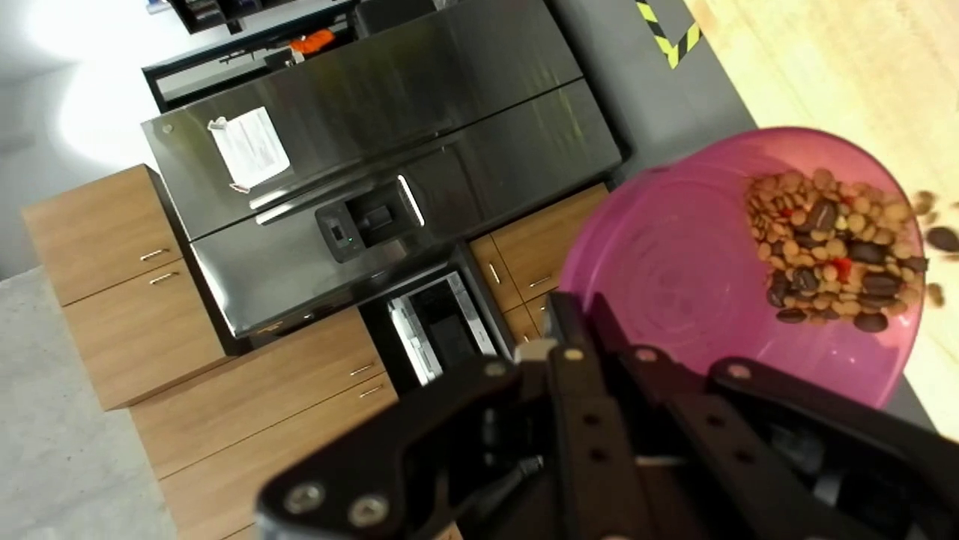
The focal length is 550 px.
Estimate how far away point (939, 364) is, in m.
0.343
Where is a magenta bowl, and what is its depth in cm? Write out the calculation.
Pixel: (667, 247)
Opposite edges: (589, 220), (924, 284)
Size in pixels = sqrt((924 - 589)**2 + (284 - 220)**2) = 341 px
Actual size ~ 11.1 cm
Depth = focal length * actual size / size in pixels = 550 * 11.1 / 341 = 17.9 cm
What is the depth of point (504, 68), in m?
2.334
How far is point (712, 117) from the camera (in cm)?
178.7
